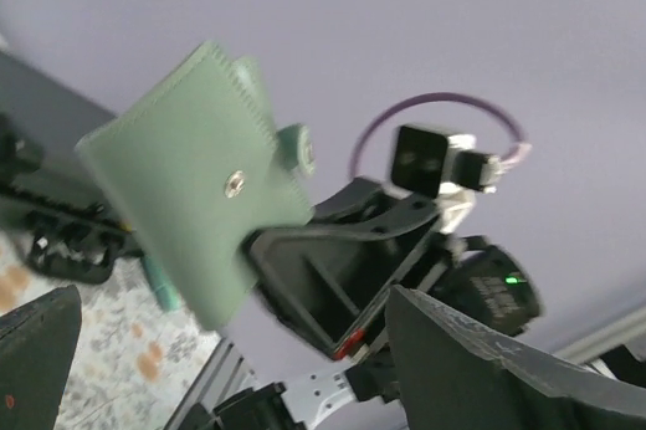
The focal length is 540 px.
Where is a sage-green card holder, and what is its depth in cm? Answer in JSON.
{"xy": [191, 169], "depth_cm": 20.3}
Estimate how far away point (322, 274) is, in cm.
26.2
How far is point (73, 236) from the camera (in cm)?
65.7
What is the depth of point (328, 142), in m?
0.825
